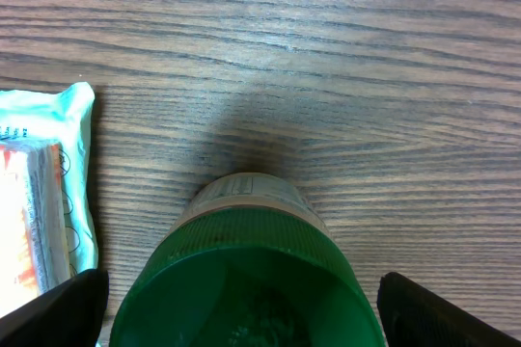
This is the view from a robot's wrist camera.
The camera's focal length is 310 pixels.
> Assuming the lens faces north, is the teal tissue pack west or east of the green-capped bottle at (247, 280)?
West
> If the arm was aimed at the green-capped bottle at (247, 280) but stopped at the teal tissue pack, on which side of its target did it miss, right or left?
Left
